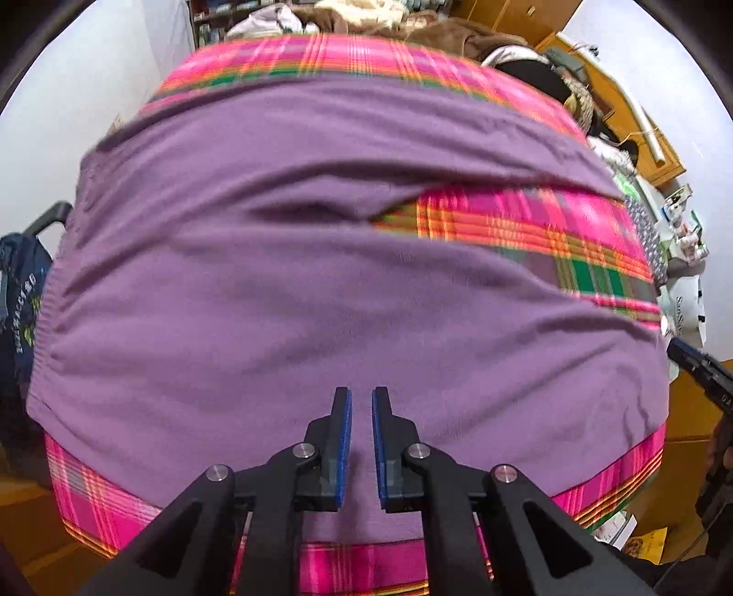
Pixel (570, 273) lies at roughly 22.0 cm from the camera.
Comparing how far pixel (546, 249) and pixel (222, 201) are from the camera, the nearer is pixel (222, 201).
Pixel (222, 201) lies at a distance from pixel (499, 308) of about 21.3 cm.
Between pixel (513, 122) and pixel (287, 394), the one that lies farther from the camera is pixel (513, 122).
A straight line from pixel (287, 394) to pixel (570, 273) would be 27.1 cm long.
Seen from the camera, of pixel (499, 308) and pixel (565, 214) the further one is pixel (565, 214).
